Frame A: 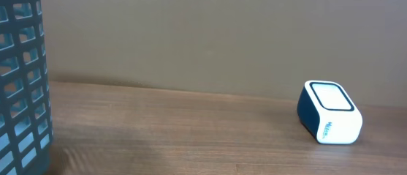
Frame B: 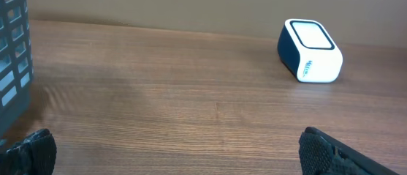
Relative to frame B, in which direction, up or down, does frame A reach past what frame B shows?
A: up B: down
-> A
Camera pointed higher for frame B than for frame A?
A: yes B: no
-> B
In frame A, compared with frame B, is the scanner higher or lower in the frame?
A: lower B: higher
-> A
